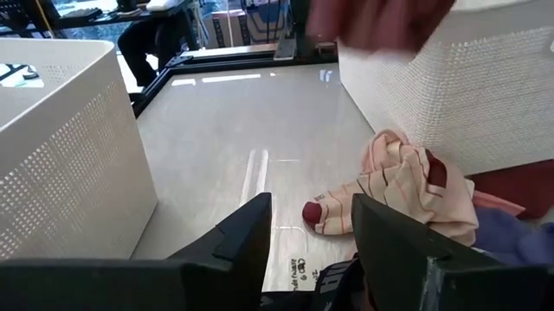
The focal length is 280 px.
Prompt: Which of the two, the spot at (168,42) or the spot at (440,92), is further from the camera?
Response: The spot at (168,42) is deeper.

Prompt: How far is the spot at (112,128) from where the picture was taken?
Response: The spot at (112,128) sits about 10.7 inches away.

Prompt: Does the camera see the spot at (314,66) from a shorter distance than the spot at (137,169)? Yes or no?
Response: No

